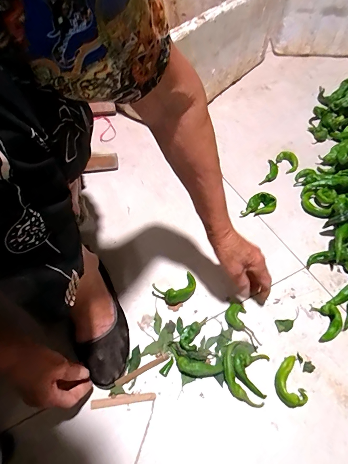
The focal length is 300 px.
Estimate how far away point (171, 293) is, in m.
0.543
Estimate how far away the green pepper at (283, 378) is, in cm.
46.3
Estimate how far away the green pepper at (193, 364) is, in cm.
47.9
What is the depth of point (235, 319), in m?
0.517
